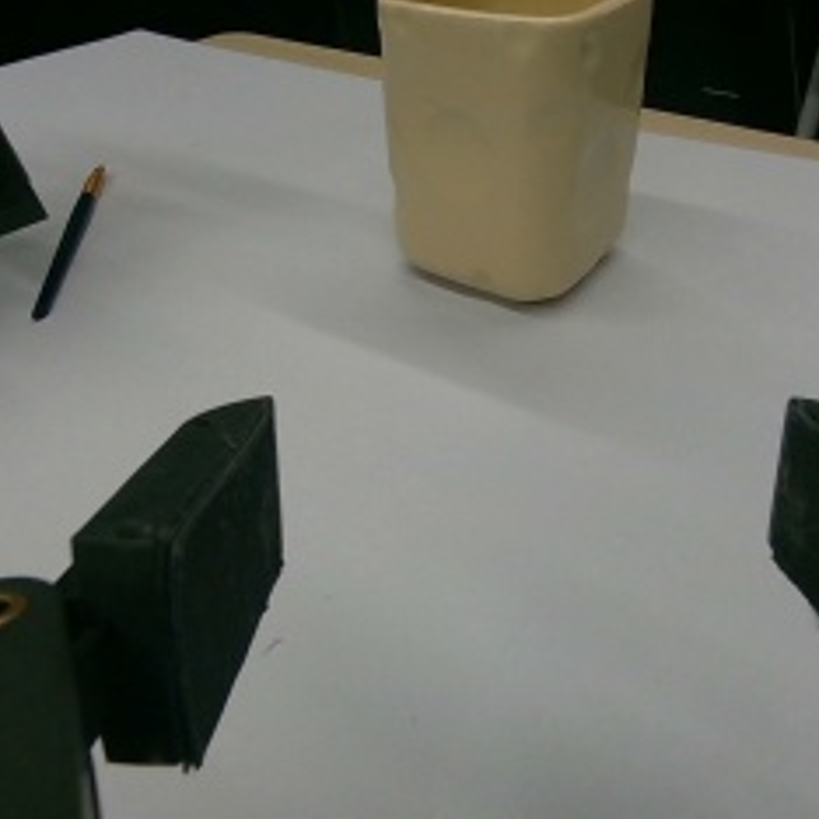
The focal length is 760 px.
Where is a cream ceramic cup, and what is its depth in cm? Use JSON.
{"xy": [516, 54], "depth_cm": 24.4}
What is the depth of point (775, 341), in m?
0.293
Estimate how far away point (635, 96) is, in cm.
29.0
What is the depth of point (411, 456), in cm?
24.7
